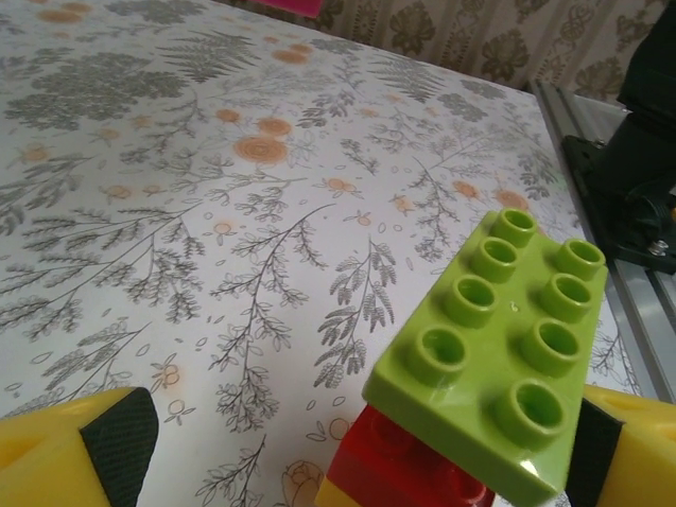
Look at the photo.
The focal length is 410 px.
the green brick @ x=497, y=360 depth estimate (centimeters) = 7.1
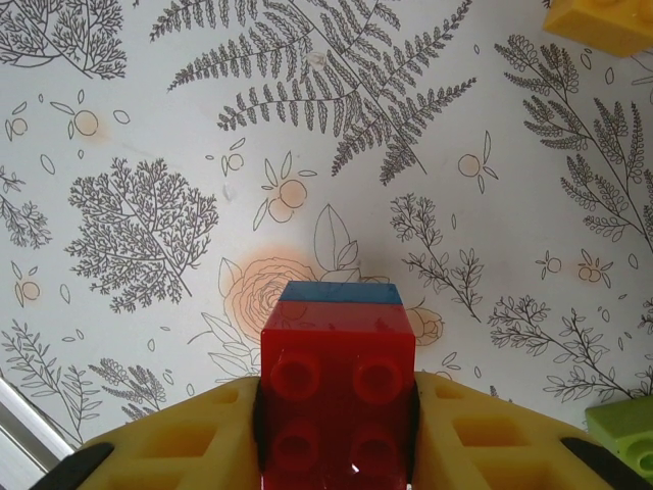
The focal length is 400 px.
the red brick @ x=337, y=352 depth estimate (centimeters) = 8.3
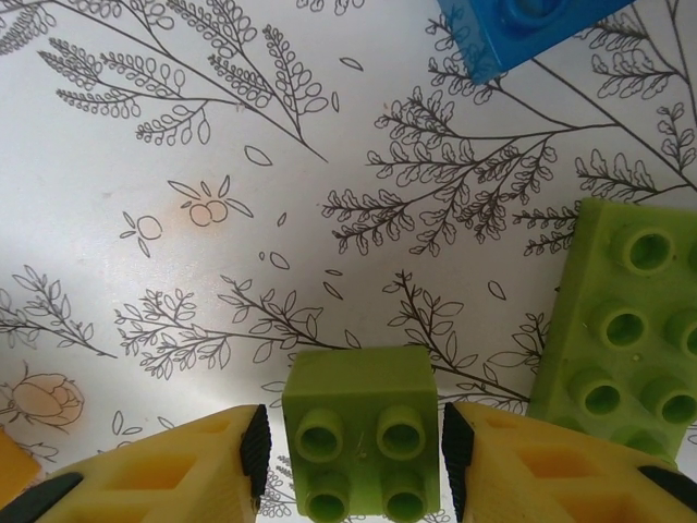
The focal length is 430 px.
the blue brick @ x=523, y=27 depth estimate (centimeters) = 6.4
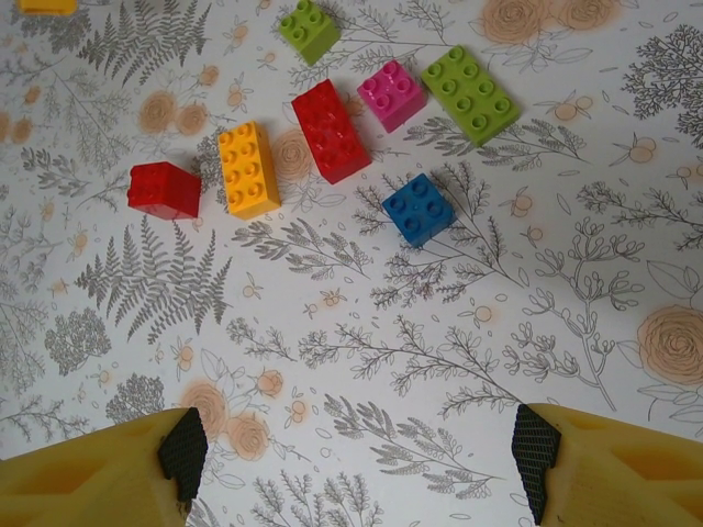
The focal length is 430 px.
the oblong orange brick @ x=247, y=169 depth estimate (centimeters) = 29.7
